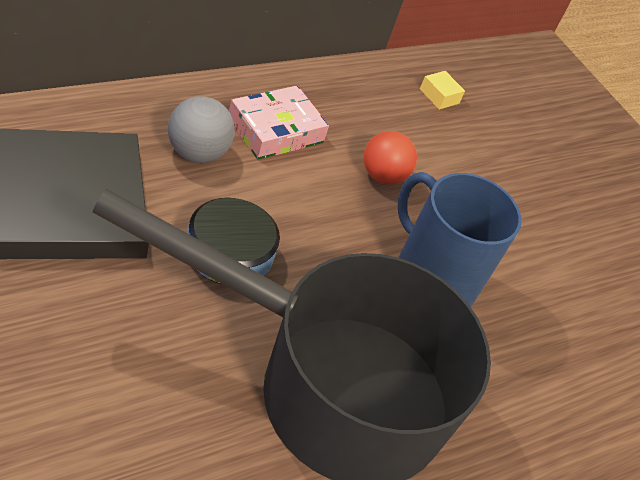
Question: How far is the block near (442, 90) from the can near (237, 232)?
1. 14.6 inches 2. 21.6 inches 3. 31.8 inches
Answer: 1.

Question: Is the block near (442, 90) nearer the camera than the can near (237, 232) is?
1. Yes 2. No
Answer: 2.

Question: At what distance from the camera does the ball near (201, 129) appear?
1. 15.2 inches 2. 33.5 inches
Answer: 2.

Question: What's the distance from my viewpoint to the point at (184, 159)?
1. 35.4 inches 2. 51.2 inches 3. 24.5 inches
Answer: 1.

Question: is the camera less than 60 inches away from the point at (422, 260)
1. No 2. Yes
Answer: 2.

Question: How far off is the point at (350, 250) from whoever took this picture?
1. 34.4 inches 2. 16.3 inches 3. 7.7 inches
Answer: 1.

